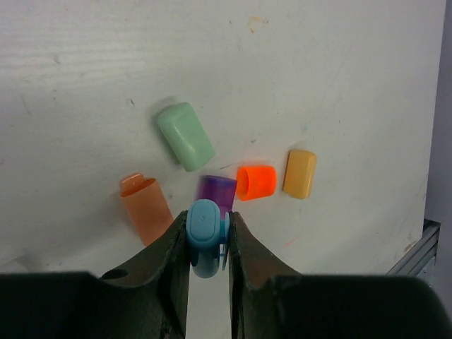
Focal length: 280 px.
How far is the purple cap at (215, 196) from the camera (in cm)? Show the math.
Actual size ≈ 2.6 cm
Endpoints: (198, 193), (233, 200)
Apparent size = √((233 - 198)² + (200 - 193)²) = 36 px
Depth = focal length × actual size / apparent size = 280 × 2.6 / 36 = 20.2 cm
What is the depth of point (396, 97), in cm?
34.6
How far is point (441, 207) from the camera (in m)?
0.513
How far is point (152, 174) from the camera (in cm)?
17.7
